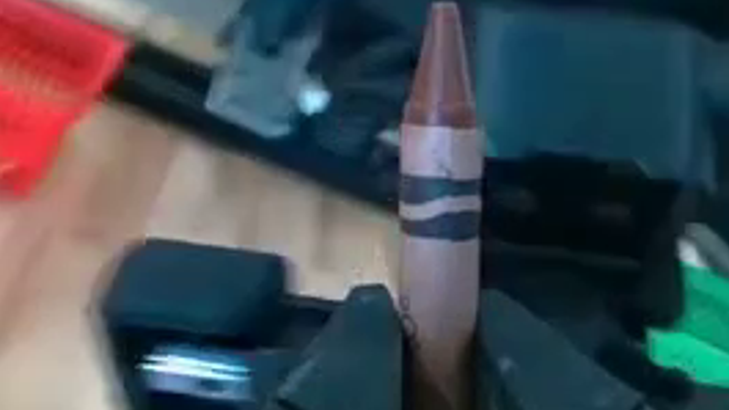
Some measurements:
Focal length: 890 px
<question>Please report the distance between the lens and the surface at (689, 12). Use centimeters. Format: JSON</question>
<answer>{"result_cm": 21.1}</answer>
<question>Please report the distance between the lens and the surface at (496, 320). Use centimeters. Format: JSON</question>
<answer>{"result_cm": 9.7}</answer>
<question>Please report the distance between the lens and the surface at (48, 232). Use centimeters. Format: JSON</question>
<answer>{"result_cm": 39.9}</answer>
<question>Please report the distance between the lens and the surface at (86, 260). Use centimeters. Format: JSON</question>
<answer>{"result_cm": 39.4}</answer>
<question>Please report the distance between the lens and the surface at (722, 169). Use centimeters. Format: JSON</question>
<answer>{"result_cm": 16.6}</answer>
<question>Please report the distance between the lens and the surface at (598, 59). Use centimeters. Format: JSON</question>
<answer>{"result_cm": 16.5}</answer>
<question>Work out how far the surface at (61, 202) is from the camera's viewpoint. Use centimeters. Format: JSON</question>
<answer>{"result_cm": 42.1}</answer>
